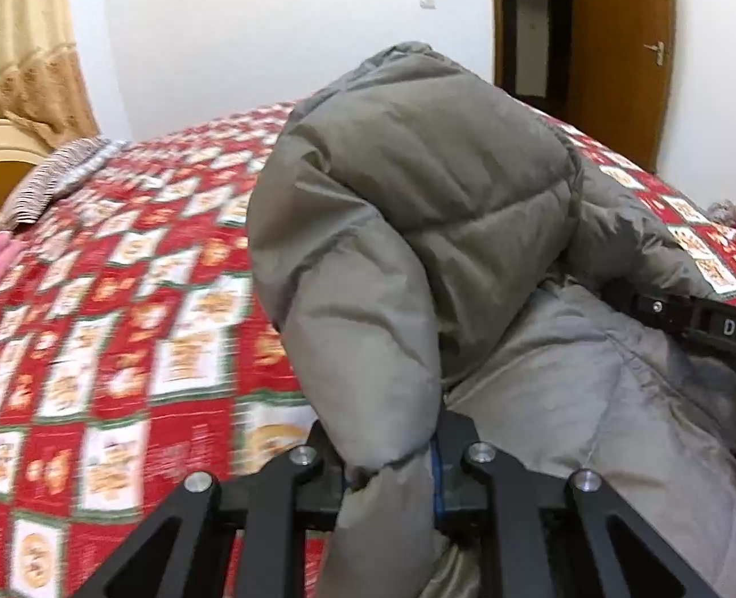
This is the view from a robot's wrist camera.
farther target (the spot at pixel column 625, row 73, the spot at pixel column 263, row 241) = The spot at pixel column 625, row 73
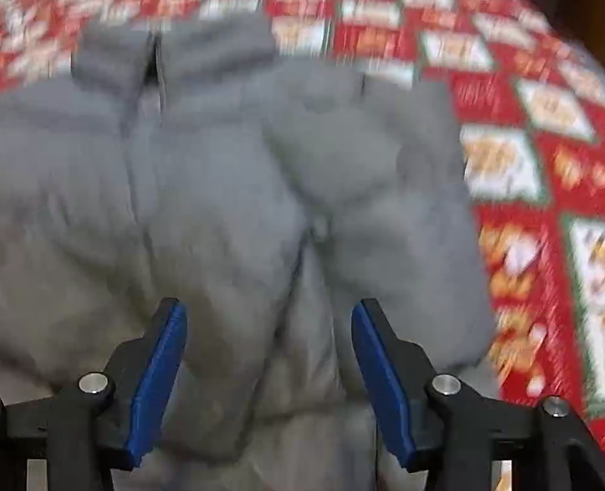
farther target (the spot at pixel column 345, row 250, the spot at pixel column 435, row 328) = The spot at pixel column 345, row 250
